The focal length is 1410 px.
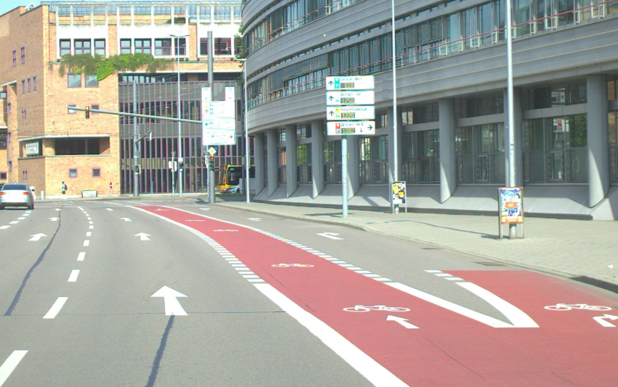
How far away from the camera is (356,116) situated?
53.2m

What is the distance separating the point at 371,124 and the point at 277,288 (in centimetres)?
3320

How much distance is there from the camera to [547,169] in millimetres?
47769

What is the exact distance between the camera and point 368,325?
15.1 metres

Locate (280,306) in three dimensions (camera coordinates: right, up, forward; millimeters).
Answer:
(-350, -1391, 17405)

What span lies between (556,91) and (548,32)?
299cm

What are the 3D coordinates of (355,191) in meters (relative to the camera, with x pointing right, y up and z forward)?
(2.21, 0.09, 66.62)

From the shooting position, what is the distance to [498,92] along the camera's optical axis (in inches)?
2002

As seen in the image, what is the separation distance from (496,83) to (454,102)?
5.13 m

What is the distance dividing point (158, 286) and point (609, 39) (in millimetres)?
23129

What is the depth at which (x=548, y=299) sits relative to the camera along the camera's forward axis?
1854cm

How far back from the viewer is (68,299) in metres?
18.3

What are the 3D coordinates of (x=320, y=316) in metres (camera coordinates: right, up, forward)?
(0.13, -1.39, 16.11)

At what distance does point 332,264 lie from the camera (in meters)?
26.2

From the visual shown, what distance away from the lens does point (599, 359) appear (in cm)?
1234

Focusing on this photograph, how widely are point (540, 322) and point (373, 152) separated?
4974cm

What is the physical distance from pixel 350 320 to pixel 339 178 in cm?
5572

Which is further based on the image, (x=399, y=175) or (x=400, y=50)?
(x=399, y=175)

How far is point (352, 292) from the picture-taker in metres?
19.7

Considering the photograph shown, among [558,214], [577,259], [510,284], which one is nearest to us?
[510,284]

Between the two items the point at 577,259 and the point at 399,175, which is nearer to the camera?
the point at 577,259

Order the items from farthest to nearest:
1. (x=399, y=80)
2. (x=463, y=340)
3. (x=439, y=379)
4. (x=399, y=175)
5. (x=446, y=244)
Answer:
(x=399, y=175) > (x=399, y=80) > (x=446, y=244) > (x=463, y=340) > (x=439, y=379)

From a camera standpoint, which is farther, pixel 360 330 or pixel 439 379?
pixel 360 330
